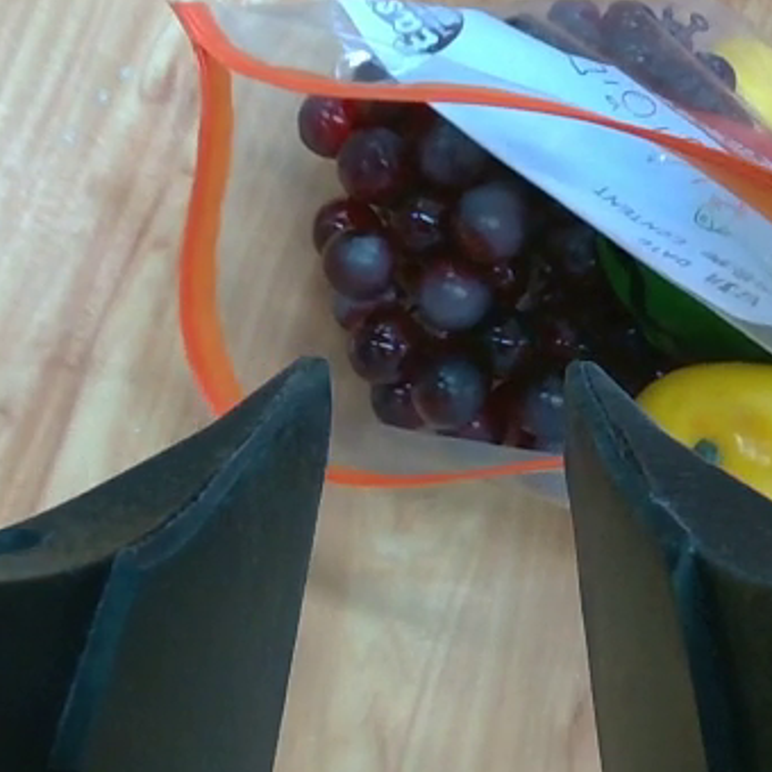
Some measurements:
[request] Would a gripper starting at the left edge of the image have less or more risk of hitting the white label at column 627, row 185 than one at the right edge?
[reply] less
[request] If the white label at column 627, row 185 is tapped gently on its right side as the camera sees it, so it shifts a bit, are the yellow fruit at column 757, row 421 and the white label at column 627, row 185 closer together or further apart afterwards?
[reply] further apart
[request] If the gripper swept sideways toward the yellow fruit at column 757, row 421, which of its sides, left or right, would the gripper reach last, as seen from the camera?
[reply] right
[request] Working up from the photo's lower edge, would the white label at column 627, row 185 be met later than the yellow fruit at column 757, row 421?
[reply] yes
